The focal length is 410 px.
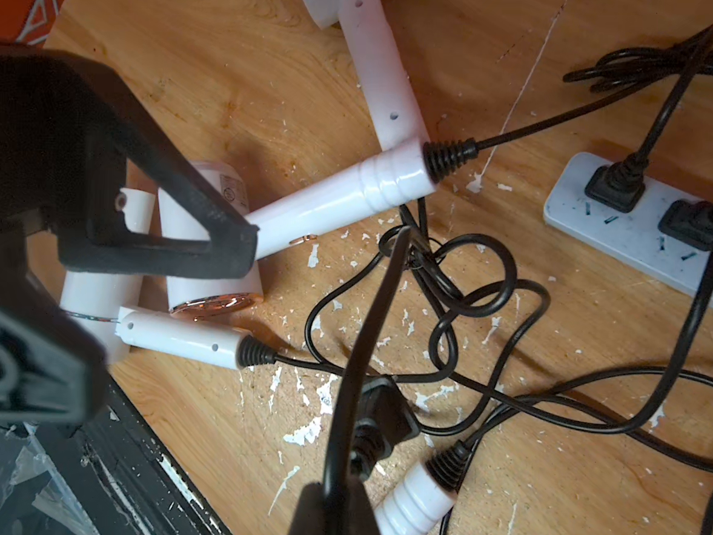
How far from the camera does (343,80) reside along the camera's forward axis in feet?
1.17

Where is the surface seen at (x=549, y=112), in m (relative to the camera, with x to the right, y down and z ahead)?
(0.136, -0.102, 0.298)

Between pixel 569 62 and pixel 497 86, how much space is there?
4.7 centimetres

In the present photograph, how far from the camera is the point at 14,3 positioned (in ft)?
1.63

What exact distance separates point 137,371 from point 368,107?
33.2cm

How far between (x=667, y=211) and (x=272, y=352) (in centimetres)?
28.5

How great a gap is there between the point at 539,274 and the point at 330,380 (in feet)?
0.58

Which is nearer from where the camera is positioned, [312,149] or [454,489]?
[454,489]

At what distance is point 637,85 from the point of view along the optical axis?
0.905ft

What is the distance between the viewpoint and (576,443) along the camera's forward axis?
27.4cm

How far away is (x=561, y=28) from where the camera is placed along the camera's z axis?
0.987 feet

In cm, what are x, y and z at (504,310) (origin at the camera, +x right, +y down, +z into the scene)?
(10.4, 2.9, 29.6)

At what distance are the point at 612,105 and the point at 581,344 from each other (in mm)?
151

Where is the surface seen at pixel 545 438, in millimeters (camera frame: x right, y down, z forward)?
(126, 107, 281)

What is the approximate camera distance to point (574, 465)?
0.27 m

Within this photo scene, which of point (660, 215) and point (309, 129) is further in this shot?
point (309, 129)

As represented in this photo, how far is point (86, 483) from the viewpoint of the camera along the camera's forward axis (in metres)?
0.42

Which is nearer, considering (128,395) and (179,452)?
(179,452)

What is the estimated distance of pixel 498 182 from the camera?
30.6 centimetres

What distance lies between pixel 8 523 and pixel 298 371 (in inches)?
16.91

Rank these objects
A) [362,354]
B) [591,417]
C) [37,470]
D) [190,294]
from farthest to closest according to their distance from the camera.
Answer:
[37,470]
[190,294]
[591,417]
[362,354]

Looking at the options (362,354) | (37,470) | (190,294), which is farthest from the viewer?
(37,470)

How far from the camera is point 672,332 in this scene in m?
0.26
